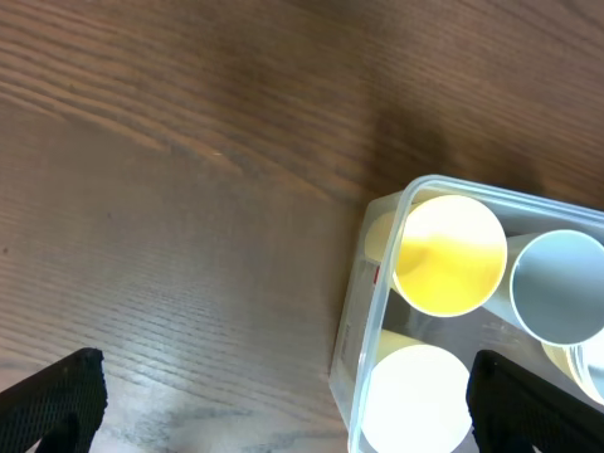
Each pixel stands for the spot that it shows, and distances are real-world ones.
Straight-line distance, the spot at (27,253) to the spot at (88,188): 6.6 centimeters.
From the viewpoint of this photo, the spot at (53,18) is 29.3 centimeters away.
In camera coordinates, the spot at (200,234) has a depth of 31.7 centimeters.
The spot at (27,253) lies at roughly 29.3 centimeters from the camera.
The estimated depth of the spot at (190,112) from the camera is 31.3 centimeters.
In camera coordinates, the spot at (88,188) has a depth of 30.1 centimeters.
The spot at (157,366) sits 31.3 centimeters from the camera.
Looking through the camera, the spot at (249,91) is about 32.1 centimeters away.
